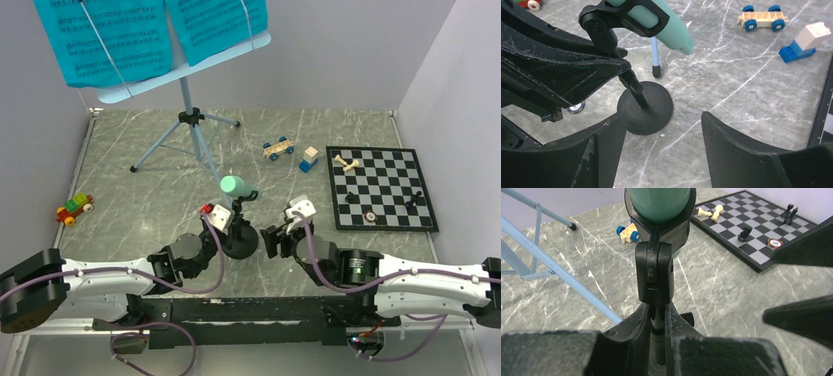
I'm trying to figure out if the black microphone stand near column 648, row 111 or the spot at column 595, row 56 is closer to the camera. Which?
spot at column 595, row 56
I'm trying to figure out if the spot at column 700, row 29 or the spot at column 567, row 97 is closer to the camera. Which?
spot at column 567, row 97
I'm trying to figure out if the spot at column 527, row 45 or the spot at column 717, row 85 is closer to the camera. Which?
spot at column 527, row 45
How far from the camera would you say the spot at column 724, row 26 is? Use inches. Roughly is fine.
17
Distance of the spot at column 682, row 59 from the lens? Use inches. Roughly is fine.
16
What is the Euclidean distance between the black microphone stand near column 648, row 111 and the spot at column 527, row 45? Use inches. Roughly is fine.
9
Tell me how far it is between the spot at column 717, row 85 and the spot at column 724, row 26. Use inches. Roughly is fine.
7
